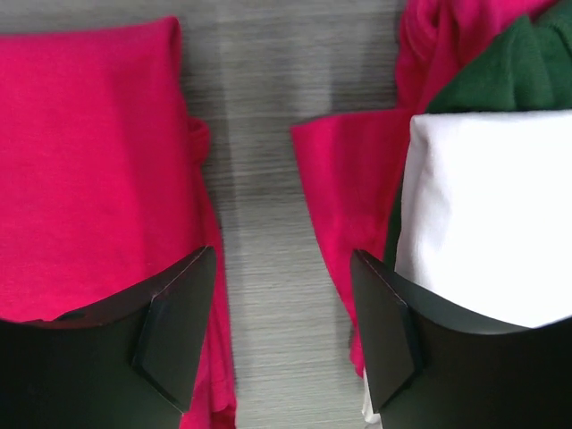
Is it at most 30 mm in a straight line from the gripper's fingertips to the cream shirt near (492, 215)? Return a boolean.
False

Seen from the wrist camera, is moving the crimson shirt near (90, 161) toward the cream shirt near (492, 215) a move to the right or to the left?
Right

